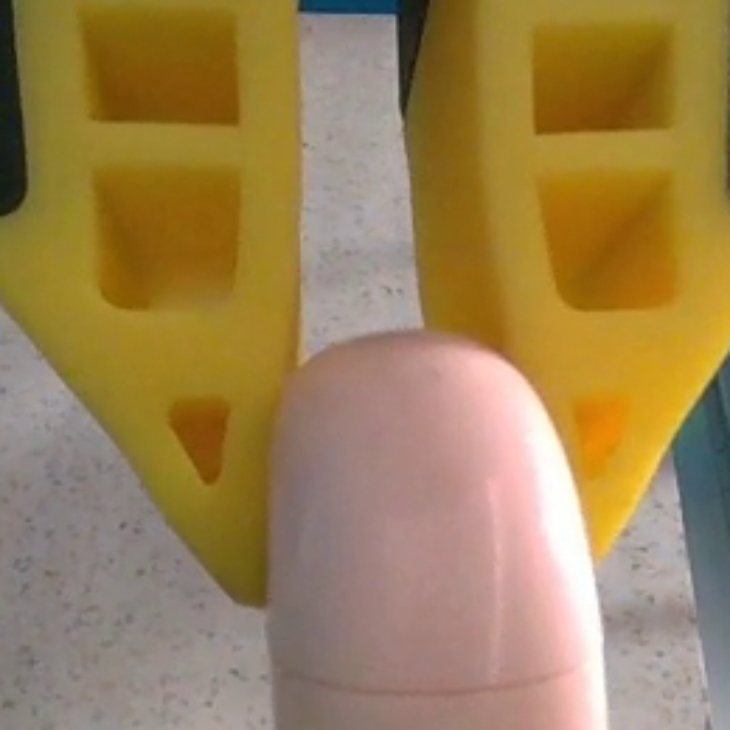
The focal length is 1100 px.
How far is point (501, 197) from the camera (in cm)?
8.0
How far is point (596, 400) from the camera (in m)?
0.084
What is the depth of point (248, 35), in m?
0.076
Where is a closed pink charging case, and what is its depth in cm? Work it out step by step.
Position in the image: (433, 678)
Opposite edges: (273, 693), (601, 671)
Span in pixels = √((601 - 273)² + (693 - 671)²) = 329 px
True span ≈ 2.0 cm
Depth = focal length · true span / span in pixels = 1100 · 2.0 / 329 = 6.7 cm
